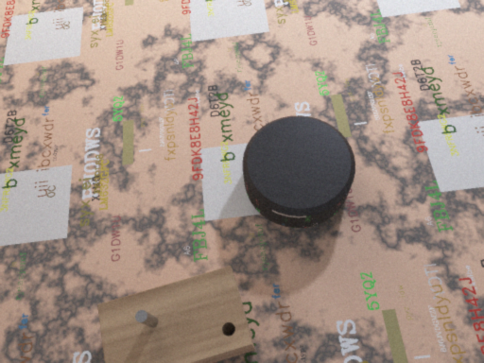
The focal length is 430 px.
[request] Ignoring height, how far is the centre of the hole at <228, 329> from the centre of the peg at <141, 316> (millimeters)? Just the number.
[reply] 47
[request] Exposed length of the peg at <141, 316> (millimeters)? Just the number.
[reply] 26
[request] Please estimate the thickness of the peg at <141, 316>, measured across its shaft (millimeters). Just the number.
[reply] 7
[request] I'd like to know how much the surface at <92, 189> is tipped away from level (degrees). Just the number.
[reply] 0
